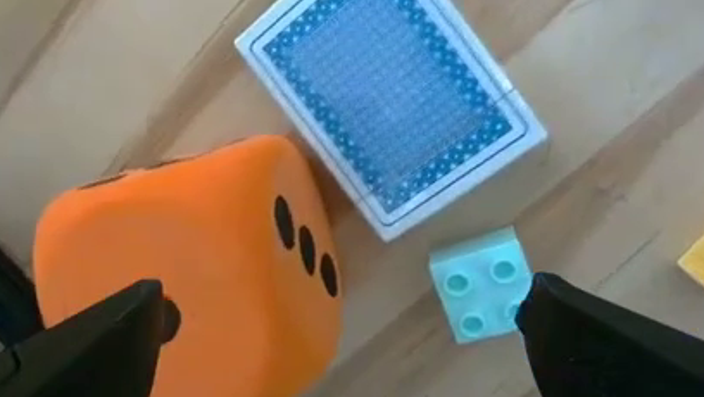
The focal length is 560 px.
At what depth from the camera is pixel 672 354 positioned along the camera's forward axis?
77 mm

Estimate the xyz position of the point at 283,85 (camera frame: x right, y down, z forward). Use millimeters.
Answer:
(-24, -40, 197)

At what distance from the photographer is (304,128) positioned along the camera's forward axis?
20.0 centimetres

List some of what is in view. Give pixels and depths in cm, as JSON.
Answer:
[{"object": "light blue block", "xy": [482, 285], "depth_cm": 20.1}, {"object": "blue card box", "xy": [392, 68], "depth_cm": 19.1}, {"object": "orange die", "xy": [190, 275], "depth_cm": 15.2}]

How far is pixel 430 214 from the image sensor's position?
8.61 inches

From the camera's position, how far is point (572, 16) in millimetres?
196

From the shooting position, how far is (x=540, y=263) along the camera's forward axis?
0.217 m

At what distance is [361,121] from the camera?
197 millimetres

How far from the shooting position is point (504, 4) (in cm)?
19.8

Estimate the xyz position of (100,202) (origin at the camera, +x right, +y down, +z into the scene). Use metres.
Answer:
(-0.073, 0.001, 0.156)

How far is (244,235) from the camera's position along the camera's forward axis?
0.494 feet

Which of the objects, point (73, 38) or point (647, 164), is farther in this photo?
point (73, 38)

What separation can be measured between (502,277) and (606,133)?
61 mm

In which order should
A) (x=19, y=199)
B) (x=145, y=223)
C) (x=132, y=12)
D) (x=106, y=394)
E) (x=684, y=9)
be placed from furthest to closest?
(x=19, y=199) > (x=132, y=12) > (x=684, y=9) > (x=145, y=223) > (x=106, y=394)

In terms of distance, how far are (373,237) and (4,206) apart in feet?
0.578

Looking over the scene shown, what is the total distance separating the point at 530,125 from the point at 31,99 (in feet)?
0.676

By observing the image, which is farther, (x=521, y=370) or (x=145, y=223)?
(x=521, y=370)

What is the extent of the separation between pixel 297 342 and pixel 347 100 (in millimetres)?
85
